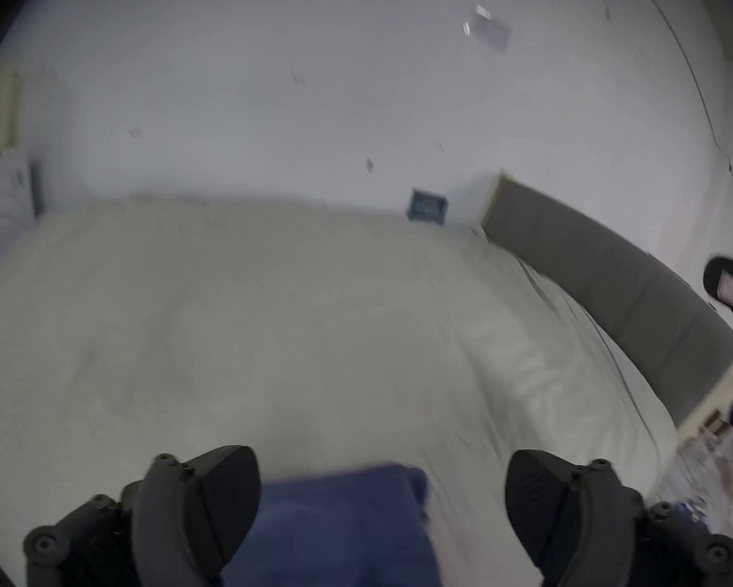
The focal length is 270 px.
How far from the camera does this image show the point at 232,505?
0.063 meters

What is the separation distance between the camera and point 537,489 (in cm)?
6.1

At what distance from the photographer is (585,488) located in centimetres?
4.3

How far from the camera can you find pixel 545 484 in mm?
57

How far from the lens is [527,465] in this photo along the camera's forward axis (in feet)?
0.235

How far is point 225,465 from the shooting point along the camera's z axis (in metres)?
0.070
